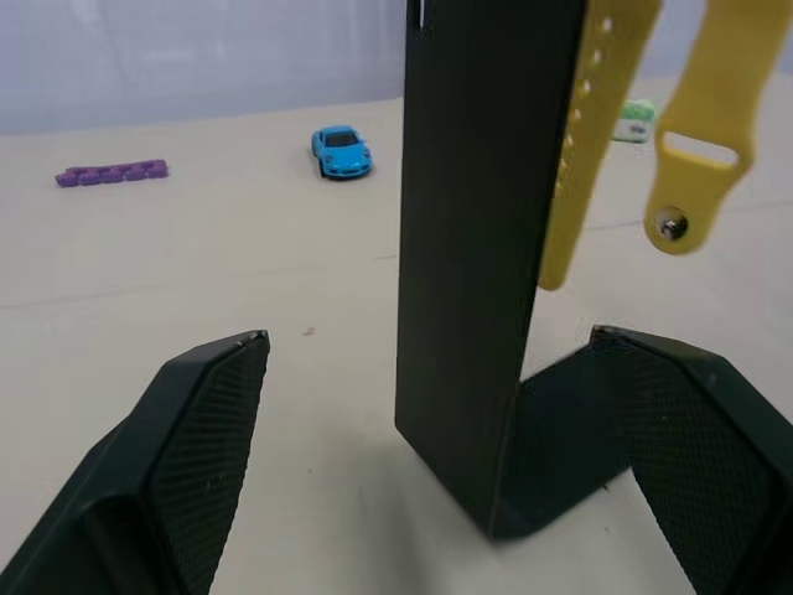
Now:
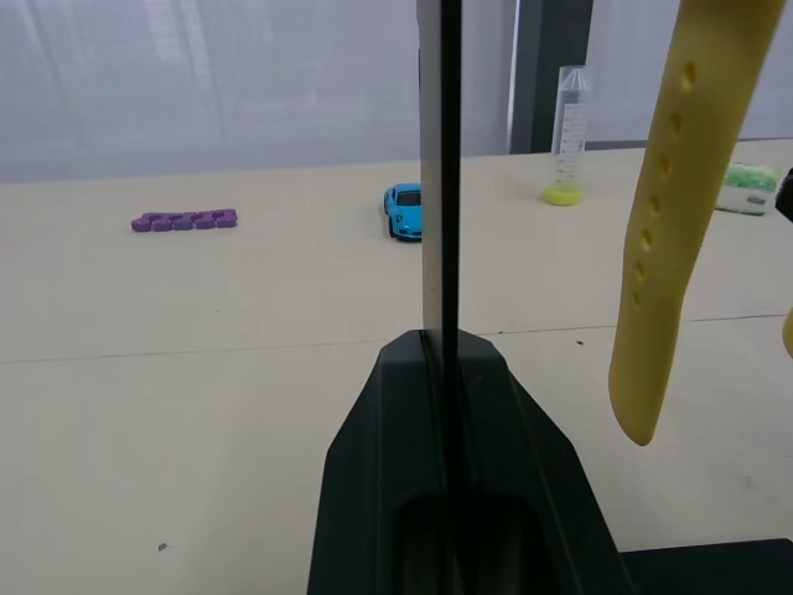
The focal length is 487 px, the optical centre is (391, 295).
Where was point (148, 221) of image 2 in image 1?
[73, 175]
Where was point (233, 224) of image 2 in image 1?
[165, 174]
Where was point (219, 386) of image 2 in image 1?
[182, 314]
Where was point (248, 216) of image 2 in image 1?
[179, 165]
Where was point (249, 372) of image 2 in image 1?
[208, 300]
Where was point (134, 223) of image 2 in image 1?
[59, 178]
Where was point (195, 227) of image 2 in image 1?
[125, 179]
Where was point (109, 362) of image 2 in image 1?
[70, 305]
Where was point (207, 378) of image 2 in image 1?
[169, 309]
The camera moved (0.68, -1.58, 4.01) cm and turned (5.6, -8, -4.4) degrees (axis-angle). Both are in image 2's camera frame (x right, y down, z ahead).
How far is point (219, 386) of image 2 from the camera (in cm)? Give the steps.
Same point in image 1: (182, 314)
Lens distortion: small
With the camera's turn undone = (182, 314) rotated by (-5.6, 8, 4.4) degrees = (255, 347)
Parallax in y = 347 - 386 = -39 px
Pixels from centre = 347 - 295 = 52 px
Depth = (focal length * move down - pixels from centre * move ahead) / parallax = (487 * (-1.58) - 52 * 4.01) / (-39) = (-769.46 - 208.52) / (-39) = -977.98 / (-39) = 25.1 cm
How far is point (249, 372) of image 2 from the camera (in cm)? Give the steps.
Same point in image 1: (208, 300)
Lens distortion: small
With the camera's turn undone = (208, 300) rotated by (-5.6, 8, 4.4) degrees = (280, 336)
Parallax in y = 336 - 372 = -36 px
Pixels from centre = 336 - 295 = 41 px
Depth = (focal length * move down - pixels from centre * move ahead) / parallax = (487 * (-1.58) - 41 * 4.01) / (-36) = (-769.46 - 164.41) / (-36) = -933.87 / (-36) = 25.9 cm
